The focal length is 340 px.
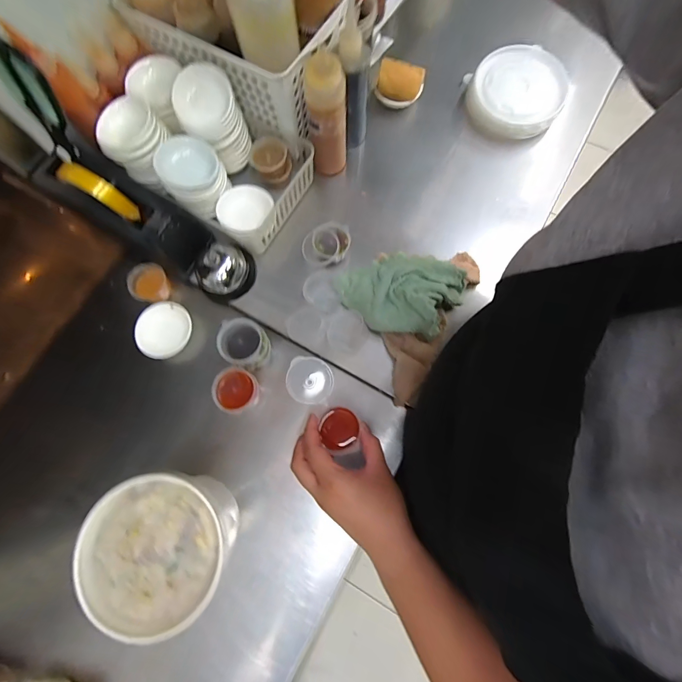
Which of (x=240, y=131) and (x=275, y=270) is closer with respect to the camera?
(x=240, y=131)

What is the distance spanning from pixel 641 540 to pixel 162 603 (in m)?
0.370

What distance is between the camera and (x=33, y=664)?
15.33 inches

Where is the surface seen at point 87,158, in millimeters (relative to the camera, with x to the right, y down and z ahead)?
(-324, -233, 438)

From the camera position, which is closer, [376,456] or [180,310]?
[376,456]

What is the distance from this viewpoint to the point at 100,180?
1.312 ft

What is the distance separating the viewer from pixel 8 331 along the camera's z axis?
1.537 ft

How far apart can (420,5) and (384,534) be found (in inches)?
32.76

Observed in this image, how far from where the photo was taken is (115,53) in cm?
43.9

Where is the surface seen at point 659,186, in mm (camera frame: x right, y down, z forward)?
(166, -80, 179)

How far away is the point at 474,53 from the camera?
2.115ft

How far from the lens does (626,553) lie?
141 mm

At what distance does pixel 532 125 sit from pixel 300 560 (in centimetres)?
67.0

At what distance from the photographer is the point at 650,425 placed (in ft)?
0.486

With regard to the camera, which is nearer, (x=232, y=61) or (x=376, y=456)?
(x=376, y=456)

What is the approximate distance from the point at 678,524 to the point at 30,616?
0.663 m

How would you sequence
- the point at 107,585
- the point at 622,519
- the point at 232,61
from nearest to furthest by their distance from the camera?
the point at 622,519, the point at 107,585, the point at 232,61

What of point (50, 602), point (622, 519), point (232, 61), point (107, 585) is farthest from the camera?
point (50, 602)

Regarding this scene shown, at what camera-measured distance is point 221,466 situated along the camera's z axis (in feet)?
1.722

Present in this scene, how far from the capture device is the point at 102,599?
0.311 meters

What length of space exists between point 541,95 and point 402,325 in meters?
0.414

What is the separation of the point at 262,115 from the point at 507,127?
0.358 m

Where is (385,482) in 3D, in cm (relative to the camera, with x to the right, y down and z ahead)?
(4.3, 13.7, 33.3)
